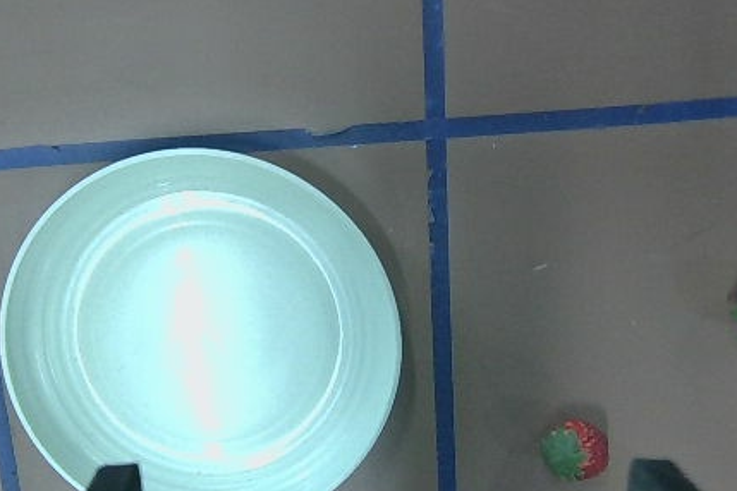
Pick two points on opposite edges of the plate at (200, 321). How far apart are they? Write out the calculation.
Physical size ~ 19.8 cm
Edge pixels: (19, 250), (382, 427)
Size in the image = sqrt((382 - 19)**2 + (427 - 250)**2) = 404 px
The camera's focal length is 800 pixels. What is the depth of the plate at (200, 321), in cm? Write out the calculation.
Depth = focal length * physical size / size in the image = 800 * 19.8 / 404 = 39.2 cm
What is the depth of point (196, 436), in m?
0.426
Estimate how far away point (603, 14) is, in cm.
38.2
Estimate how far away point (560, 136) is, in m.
0.395
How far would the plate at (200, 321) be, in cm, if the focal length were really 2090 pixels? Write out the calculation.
Depth = focal length * physical size / size in the image = 2090 * 19.8 / 404 = 102.4 cm
